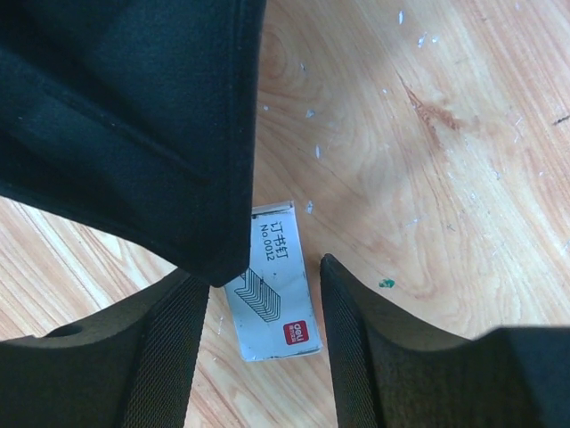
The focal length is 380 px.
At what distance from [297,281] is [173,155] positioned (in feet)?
0.245

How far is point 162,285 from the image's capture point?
0.353ft

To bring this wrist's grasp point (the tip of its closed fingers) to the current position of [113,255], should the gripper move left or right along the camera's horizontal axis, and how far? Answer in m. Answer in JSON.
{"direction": "left", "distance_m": 0.061}

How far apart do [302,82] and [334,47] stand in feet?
0.054

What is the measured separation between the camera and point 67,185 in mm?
75

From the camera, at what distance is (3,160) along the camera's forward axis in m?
0.066

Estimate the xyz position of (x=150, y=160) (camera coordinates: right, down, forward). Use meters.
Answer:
(-0.027, -0.011, 0.077)

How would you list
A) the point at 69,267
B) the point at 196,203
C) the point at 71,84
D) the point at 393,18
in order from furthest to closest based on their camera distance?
the point at 69,267 > the point at 393,18 > the point at 196,203 > the point at 71,84

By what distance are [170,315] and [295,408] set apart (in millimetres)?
99

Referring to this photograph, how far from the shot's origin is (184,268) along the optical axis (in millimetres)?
99

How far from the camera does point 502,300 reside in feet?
0.510

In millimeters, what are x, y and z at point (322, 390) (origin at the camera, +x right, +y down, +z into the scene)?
(16, 76, 165)

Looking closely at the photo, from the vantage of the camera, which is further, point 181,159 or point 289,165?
point 289,165

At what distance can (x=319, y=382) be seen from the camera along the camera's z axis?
16.4 centimetres

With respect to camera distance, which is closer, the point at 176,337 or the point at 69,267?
the point at 176,337

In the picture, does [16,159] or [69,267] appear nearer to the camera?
[16,159]

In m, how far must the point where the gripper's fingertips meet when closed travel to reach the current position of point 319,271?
0.022

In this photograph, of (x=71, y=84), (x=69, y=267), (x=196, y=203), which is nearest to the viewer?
(x=71, y=84)

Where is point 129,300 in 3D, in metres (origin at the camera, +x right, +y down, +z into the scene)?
(-0.039, 0.022, 0.096)

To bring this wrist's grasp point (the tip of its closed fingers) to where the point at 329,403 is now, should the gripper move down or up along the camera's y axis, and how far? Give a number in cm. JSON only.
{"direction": "down", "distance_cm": 6.3}

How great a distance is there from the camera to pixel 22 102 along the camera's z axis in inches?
2.60

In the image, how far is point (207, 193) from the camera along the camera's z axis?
84 millimetres

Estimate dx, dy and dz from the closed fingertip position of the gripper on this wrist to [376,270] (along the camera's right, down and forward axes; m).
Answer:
(0.044, 0.004, 0.004)

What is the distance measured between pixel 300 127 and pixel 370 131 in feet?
0.084

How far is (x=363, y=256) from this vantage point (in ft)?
0.499

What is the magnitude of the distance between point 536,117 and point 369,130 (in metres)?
0.061

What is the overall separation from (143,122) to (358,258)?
104mm
